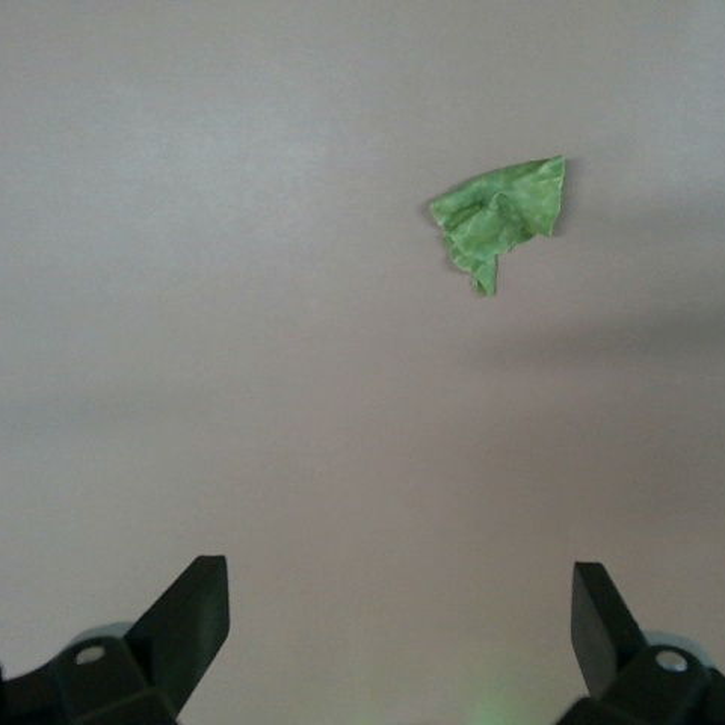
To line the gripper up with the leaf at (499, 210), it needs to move 6.0 centimeters right.
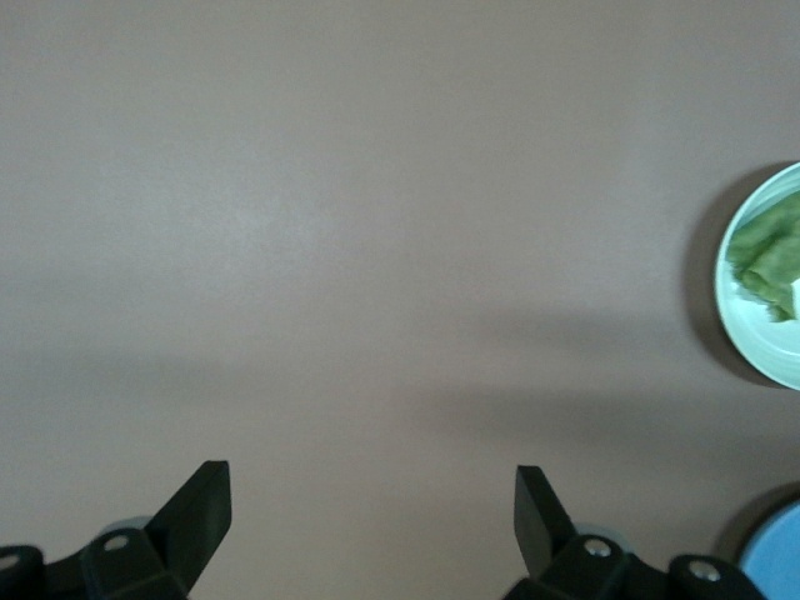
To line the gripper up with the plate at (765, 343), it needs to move 32.6 centimeters right.
